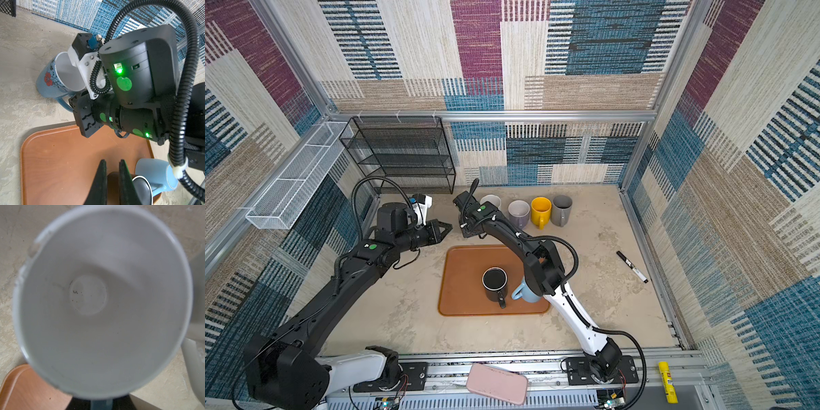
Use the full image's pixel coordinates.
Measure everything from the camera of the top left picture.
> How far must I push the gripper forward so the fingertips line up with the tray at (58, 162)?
About 0.119 meters.
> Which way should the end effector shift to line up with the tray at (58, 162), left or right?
From what I can see, left.
